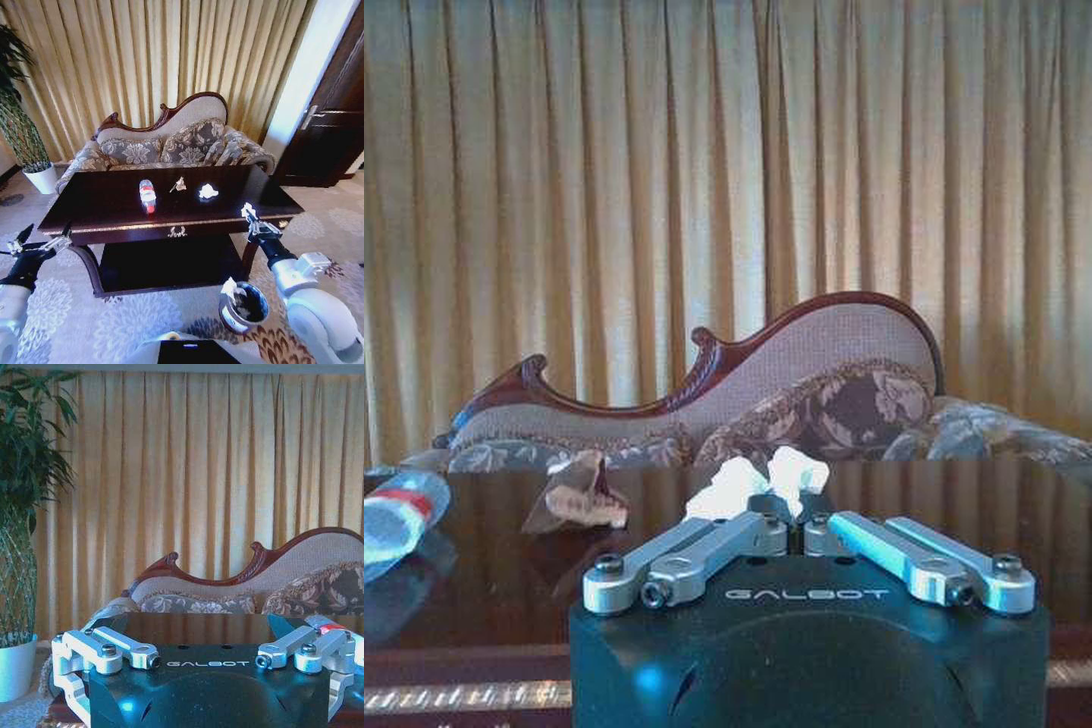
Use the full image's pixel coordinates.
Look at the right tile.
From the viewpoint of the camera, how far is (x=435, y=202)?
250.2 centimetres

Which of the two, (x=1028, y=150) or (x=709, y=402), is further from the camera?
(x=1028, y=150)

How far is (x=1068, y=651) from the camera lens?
385 millimetres

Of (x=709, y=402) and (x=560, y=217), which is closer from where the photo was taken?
(x=709, y=402)

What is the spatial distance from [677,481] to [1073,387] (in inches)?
95.37

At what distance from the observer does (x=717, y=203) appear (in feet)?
8.19

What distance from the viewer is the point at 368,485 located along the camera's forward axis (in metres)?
0.78

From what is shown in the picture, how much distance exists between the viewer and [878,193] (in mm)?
2528

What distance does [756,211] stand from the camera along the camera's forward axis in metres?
2.45

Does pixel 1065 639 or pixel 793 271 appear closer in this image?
pixel 1065 639

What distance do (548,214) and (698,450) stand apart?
4.238 feet

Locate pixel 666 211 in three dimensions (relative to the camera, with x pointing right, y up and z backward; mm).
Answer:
(-254, 638, -2495)

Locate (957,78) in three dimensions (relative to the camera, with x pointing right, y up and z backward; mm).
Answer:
(983, 1226, -2479)

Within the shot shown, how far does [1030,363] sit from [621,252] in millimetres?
1845

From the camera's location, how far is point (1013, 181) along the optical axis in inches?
98.47

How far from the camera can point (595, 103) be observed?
8.086 feet

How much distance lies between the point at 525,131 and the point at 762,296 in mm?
1190
